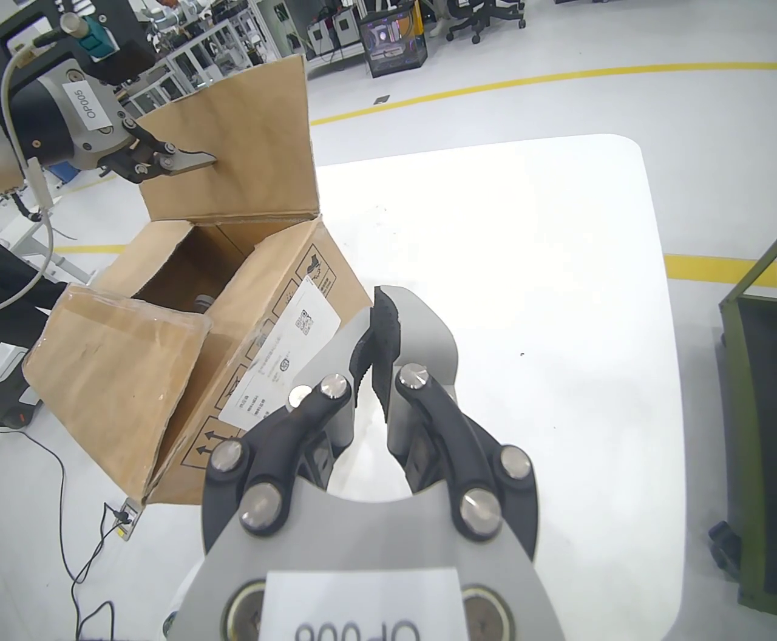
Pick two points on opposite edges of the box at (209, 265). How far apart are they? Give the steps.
Real span ≈ 30.4 cm
Opposite edges: (68, 430), (310, 148)
Span in the image = sqrt((310 - 68)^2 + (430 - 148)^2) = 372 px
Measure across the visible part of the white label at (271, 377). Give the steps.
Real span ≈ 13.9 cm
Opposite edges: (238, 427), (325, 297)
Span in the image = sqrt((325 - 238)^2 + (427 - 297)^2) = 156 px
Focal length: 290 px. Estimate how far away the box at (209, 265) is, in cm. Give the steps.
Distance = focal length * real span / span in the image = 290 * 30.4 / 372 = 23.7 cm
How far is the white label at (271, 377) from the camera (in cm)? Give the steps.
Distance = focal length * real span / span in the image = 290 * 13.9 / 156 = 25.8 cm
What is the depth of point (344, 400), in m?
0.08
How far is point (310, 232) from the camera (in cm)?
26.6
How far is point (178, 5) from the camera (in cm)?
365.3
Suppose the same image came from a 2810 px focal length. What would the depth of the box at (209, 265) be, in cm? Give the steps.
Distance = focal length * real span / span in the image = 2810 * 30.4 / 372 = 229.6 cm
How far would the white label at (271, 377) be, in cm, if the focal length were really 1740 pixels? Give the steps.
Distance = focal length * real span / span in the image = 1740 * 13.9 / 156 = 155.0 cm
